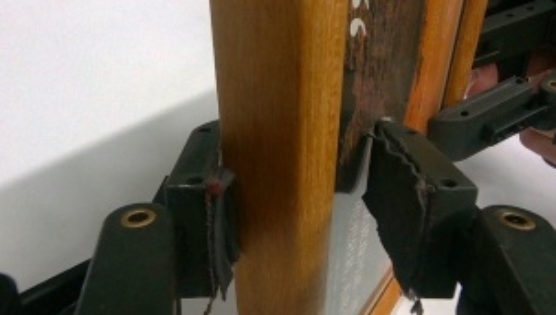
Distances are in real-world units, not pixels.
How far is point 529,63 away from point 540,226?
0.168 metres

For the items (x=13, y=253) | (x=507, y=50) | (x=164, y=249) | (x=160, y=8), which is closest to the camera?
(x=164, y=249)

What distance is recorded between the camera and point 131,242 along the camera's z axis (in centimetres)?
6.4

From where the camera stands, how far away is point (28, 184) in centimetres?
17.3

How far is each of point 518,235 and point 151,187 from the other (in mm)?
163

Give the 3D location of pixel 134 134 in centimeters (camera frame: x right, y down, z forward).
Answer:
(-7.7, -1.2, 21.1)

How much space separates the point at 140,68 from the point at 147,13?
63mm

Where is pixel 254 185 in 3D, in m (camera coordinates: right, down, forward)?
(-0.005, 0.006, 0.078)

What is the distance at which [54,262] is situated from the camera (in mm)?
157

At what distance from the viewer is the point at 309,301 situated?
0.087 meters

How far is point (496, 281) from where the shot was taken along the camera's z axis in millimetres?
62

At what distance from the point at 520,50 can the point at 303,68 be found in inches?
6.99

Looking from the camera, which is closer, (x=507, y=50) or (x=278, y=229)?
(x=278, y=229)

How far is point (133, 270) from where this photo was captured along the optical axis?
5.9cm

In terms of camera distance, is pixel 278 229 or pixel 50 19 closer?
pixel 278 229

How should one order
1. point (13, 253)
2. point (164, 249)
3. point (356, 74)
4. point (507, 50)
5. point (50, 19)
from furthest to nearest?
point (50, 19) → point (507, 50) → point (13, 253) → point (356, 74) → point (164, 249)

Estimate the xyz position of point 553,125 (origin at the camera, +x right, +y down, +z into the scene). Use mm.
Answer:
(111, -13, 163)

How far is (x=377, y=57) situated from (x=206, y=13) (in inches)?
9.90

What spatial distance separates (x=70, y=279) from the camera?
6.7 cm

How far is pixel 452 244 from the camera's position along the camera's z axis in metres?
0.076

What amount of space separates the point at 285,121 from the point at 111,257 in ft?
0.113

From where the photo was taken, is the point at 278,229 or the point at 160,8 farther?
the point at 160,8

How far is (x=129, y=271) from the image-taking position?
0.190 ft
